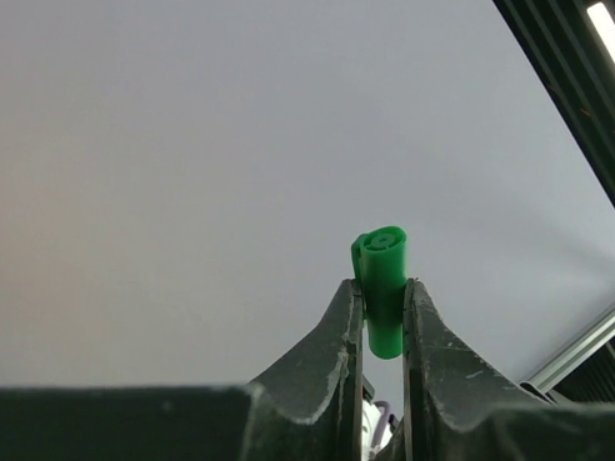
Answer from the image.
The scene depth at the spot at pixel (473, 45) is 32.3 inches.
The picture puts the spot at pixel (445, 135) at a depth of 32.5 inches.
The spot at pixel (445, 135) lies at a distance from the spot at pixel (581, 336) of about 16.5 inches.
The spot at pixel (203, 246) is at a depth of 31.7 inches.
